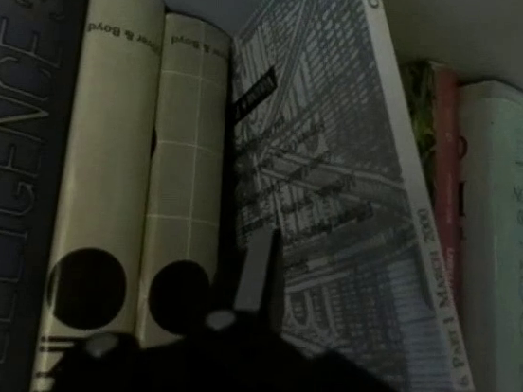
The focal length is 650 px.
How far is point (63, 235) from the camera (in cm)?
18.8
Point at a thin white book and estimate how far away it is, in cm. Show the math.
Position in the image: (105, 170)
Edges: (59, 200), (145, 212)
Apparent size = sqrt((145 - 59)^2 + (212 - 200)^2) = 87 px
Actual size: about 2.6 cm
Distance from the camera = focal length * actual size / apparent size = 650 * 2.6 / 87 = 19.4 cm
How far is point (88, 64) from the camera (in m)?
0.203
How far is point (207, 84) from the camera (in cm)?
23.0
